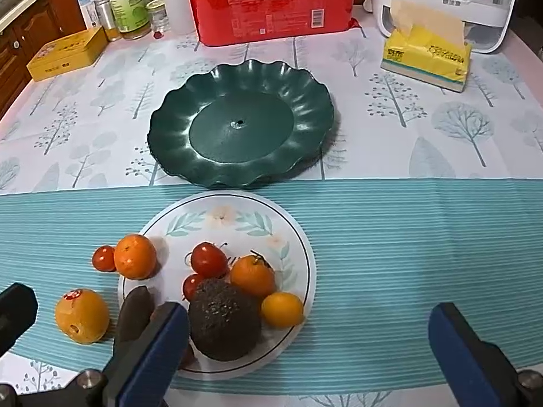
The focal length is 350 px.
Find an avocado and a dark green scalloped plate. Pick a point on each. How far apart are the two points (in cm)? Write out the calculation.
Avocado: at (226, 324), depth ≈ 25.5 cm
Dark green scalloped plate: at (238, 125), depth ≈ 44.2 cm
Difference in the image plane ≈ 20.0 cm
Depth difference = 44.2 − 25.5 = 18.7 cm
Total distance = √(difference in the image plane² + depth difference²) = √(20.0² + 18.7²) = 27.4 cm
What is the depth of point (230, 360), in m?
0.26
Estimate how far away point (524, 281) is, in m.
0.32
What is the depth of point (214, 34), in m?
0.55
